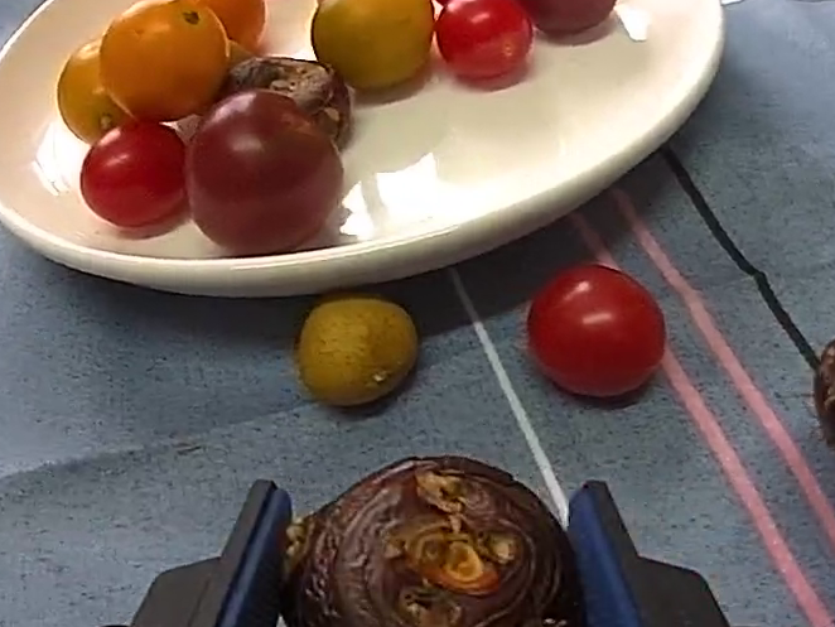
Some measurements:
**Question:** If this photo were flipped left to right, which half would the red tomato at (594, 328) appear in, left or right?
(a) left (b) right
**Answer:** (a)

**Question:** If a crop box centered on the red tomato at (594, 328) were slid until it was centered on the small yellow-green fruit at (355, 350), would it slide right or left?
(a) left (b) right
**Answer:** (a)

